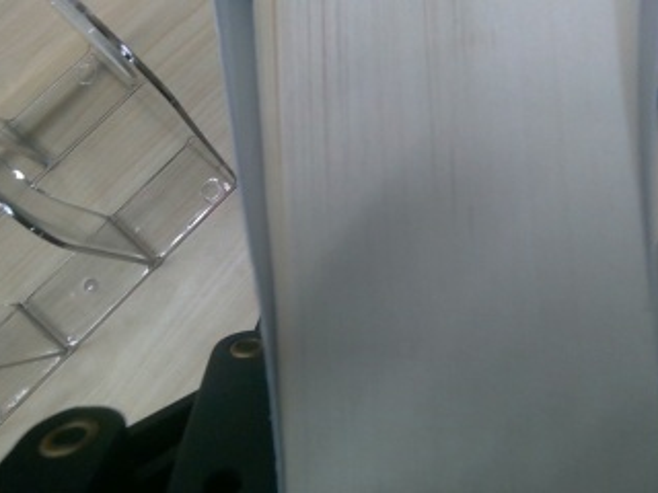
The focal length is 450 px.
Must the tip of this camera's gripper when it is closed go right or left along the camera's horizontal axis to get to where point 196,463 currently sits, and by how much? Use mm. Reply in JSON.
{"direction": "left", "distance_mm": 35}

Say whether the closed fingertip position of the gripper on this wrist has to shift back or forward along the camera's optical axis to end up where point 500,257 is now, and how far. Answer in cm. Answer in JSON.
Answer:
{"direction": "back", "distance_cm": 5.5}

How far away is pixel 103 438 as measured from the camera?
6.6cm

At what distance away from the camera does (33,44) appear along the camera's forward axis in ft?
1.054

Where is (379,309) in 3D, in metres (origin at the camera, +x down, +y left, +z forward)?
(0.008, -0.007, 0.058)

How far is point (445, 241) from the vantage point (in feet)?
0.188

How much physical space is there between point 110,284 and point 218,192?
95 millimetres

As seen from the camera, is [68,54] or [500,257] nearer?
[500,257]

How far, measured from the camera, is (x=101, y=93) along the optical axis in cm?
31.8

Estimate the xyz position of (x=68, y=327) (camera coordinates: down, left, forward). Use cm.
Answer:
(5.4, 17.1, 30.2)

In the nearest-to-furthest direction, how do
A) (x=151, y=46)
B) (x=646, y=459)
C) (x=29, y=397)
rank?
1. (x=646, y=459)
2. (x=29, y=397)
3. (x=151, y=46)

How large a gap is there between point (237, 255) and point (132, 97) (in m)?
0.134

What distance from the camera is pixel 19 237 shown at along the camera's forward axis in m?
0.308

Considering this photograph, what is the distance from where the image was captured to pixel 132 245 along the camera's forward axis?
1.010 ft

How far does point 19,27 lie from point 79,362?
237 millimetres

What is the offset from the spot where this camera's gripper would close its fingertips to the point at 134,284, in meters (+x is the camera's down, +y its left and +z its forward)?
(0.019, 0.147, 0.194)

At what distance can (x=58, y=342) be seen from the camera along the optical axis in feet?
0.987

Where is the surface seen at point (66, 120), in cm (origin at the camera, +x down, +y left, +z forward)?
(-8.8, 18.1, 31.6)

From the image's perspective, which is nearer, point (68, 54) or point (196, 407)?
point (196, 407)

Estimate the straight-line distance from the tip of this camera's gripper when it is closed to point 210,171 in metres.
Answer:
0.233

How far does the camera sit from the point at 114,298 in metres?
0.305

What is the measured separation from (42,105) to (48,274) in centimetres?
11.7

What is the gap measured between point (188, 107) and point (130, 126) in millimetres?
41

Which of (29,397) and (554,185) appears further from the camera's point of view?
(29,397)

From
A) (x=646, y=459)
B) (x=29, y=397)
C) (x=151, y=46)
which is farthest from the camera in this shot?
(x=151, y=46)

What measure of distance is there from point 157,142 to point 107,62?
68 mm

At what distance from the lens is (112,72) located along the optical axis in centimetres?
32.0
